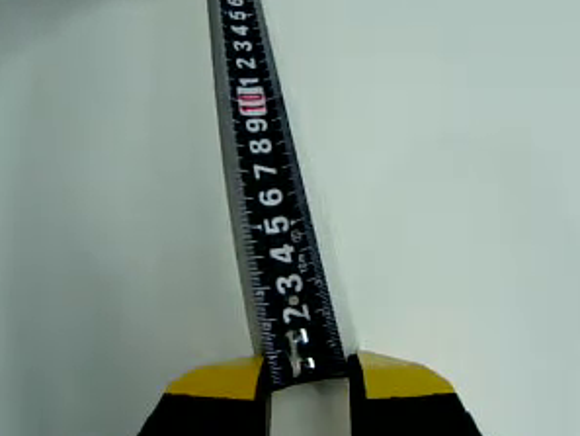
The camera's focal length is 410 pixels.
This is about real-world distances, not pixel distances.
### So how far is the point at column 71, row 118 from the point at column 266, row 255?
About 0.111 m.

### Along the viewing direction, how far away is the point at column 266, row 255?
About 0.135 m.

### Say the depth of the point at column 94, row 90.
About 0.170 m.

### The point at column 71, row 118 or the point at column 59, row 376: which one is nearer the camera?
The point at column 59, row 376.

### how far away is the point at column 323, row 153 from the camera in this shot
About 0.155 m.

